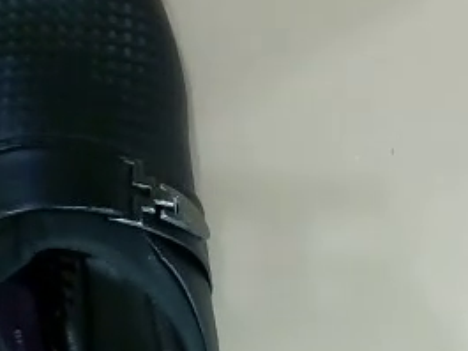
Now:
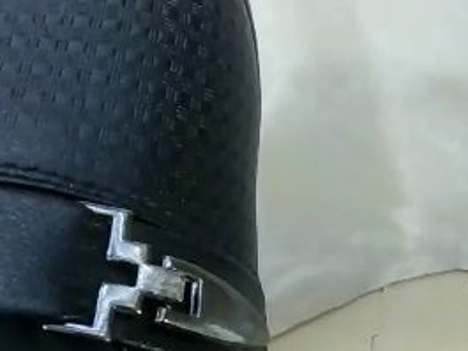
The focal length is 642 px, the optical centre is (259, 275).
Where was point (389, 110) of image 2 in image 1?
out of view
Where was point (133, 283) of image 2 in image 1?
moved
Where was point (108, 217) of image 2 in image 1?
moved
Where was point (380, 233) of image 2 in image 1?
out of view
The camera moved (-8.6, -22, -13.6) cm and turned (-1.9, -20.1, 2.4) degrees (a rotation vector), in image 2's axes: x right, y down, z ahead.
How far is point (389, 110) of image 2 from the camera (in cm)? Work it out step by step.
Match in image 1: out of view, so can't triangulate
Depth ≈ 31.4 cm
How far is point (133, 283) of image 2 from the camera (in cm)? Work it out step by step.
Match in image 1: it moved, so can't triangulate
Depth ≈ 9.5 cm
